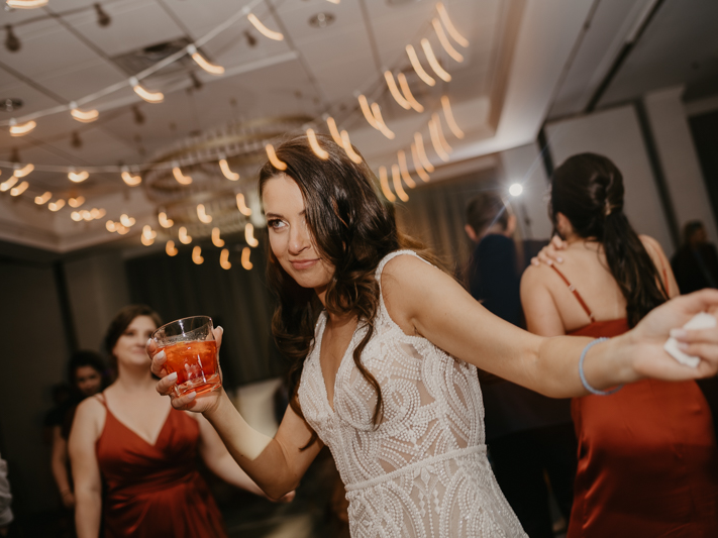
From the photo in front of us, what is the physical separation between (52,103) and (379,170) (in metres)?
3.03

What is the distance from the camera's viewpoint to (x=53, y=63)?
12.0 feet

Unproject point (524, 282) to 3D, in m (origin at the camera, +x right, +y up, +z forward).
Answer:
(0.57, -0.05, 1.84)

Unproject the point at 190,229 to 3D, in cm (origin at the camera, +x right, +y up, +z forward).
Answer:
(-145, 34, 467)

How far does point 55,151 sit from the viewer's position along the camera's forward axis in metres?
5.07

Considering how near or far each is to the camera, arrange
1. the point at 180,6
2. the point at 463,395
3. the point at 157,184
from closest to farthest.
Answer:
1. the point at 463,395
2. the point at 180,6
3. the point at 157,184

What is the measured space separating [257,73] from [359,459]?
3.73 m

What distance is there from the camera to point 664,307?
26.9 inches

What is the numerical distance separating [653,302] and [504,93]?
3647 mm

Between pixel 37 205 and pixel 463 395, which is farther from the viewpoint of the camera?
pixel 37 205

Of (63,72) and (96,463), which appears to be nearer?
(96,463)

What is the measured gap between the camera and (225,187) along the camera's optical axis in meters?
4.62

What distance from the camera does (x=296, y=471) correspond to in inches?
54.1

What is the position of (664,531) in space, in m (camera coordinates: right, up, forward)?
(0.87, -0.75, 1.51)

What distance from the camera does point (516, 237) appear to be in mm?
2039

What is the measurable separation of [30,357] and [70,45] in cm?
412

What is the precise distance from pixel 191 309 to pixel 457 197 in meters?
6.22

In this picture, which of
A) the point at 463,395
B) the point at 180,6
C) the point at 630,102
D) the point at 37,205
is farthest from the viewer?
the point at 37,205

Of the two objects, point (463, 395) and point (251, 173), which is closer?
point (463, 395)

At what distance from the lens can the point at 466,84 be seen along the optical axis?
5235 mm

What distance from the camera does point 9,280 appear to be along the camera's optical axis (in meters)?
6.28

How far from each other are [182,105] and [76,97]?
2.63 ft

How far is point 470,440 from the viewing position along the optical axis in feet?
3.78
